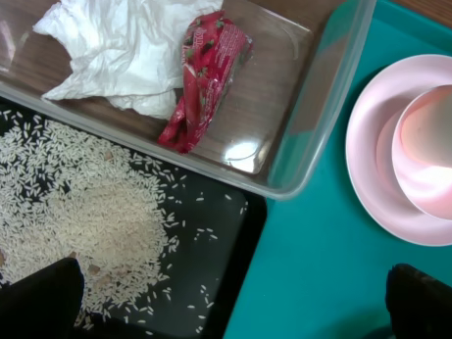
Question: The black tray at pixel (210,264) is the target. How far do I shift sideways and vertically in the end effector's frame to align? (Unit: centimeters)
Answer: Aligning the claw with the black tray at pixel (210,264) in the gripper's own frame takes 2.4 cm to the left and 14.5 cm down.

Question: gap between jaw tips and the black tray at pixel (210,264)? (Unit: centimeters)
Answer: The black tray at pixel (210,264) is 21.5 cm away.

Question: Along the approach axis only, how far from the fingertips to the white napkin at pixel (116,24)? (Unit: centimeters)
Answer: Approx. 21.4 cm.

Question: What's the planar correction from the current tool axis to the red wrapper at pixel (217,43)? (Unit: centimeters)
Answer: To line the gripper up with the red wrapper at pixel (217,43) in its own frame, it should move 1.5 cm to the left and 4.6 cm up.

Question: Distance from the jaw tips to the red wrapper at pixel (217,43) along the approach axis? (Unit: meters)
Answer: I'd say 0.207 m.

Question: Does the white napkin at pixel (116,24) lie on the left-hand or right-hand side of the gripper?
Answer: Easy: left.

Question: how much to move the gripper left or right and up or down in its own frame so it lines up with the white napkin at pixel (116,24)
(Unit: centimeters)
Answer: To center the white napkin at pixel (116,24) on the tool axis, the gripper moves 9.9 cm to the left and 6.0 cm up.

